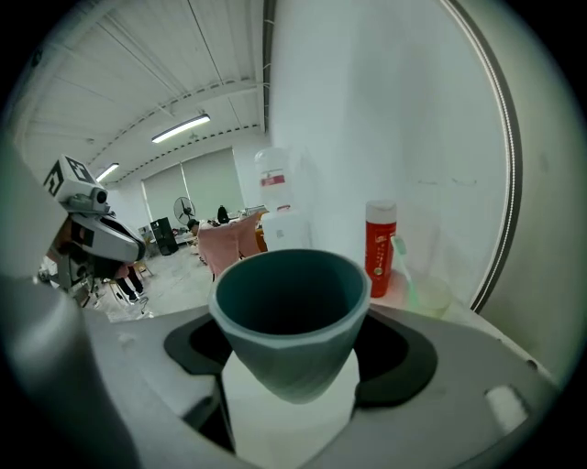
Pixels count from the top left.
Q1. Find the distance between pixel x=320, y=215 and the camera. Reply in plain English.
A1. 32.8 in, roughly.

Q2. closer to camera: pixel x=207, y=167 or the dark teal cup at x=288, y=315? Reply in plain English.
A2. The dark teal cup at x=288, y=315 is nearer.

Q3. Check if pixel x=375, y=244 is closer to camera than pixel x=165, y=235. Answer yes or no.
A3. yes

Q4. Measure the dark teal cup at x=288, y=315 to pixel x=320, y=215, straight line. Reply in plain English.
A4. It comes to 30.4 in.

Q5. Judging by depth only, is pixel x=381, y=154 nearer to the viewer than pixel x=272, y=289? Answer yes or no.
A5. no

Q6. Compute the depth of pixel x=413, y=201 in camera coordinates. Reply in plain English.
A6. Approximately 8.9 in.

